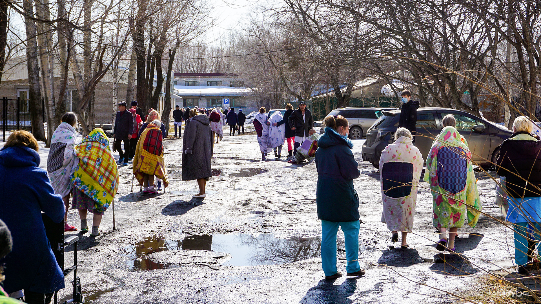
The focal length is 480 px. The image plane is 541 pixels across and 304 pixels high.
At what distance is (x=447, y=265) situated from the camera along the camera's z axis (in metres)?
5.35

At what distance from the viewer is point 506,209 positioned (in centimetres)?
507

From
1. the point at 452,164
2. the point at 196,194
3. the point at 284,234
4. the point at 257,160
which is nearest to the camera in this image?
the point at 452,164

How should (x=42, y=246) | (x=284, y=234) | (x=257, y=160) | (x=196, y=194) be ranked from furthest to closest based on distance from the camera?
(x=257, y=160), (x=196, y=194), (x=284, y=234), (x=42, y=246)

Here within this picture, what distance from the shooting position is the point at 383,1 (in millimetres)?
11695

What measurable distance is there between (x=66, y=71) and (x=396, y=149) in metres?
12.6

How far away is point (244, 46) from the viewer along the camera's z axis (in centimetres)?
5441

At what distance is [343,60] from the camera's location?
1425 centimetres

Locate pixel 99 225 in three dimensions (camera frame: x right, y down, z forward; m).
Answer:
(-2.46, 1.06, 6.87)

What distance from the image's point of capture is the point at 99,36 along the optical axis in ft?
33.0

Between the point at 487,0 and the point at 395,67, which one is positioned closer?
the point at 487,0

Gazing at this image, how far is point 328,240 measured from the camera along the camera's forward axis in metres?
4.91

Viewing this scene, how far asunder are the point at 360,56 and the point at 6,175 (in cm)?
1152

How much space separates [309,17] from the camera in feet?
46.9

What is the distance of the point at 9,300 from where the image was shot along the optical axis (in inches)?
45.8

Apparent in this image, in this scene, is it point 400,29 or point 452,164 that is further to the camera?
point 400,29

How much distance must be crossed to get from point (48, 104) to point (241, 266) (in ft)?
46.3

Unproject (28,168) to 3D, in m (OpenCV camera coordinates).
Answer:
(-1.75, 0.12, 3.46)

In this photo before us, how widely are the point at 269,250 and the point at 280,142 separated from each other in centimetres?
1035

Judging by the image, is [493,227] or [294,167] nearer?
[493,227]

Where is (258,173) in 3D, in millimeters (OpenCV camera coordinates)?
(-315, 587, 12844)

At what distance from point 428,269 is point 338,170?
59.0 inches

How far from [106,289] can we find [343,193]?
8.20ft
